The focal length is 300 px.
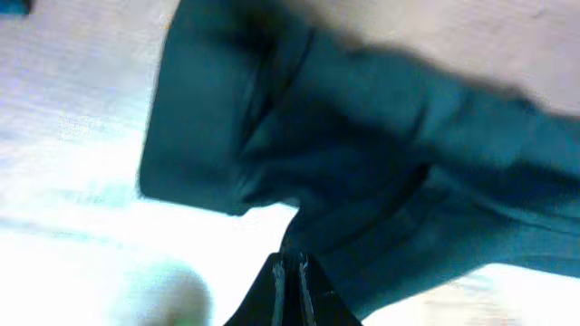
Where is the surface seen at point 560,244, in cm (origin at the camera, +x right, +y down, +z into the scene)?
(26.3, 7.9, 28.6)

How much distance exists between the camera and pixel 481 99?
0.817ft

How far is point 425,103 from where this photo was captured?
239 millimetres

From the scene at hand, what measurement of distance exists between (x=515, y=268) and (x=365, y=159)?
0.215m

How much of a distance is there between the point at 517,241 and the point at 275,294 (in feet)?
0.976

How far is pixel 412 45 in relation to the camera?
0.229m

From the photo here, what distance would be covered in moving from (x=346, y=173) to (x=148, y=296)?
193mm

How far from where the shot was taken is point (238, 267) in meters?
0.250

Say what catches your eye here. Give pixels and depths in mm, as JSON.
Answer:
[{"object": "bunched dark cloth", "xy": [381, 154], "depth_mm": 244}]

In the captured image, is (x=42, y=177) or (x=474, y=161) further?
(x=474, y=161)

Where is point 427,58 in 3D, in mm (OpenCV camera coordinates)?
(107, -84, 233)

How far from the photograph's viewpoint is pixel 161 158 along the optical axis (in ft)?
0.705

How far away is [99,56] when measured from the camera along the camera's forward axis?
195mm

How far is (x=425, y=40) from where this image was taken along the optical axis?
0.753 ft

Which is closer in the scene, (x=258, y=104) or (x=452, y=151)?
(x=258, y=104)

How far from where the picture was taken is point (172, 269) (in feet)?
0.787

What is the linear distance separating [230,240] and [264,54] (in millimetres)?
148

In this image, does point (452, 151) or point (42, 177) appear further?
point (452, 151)
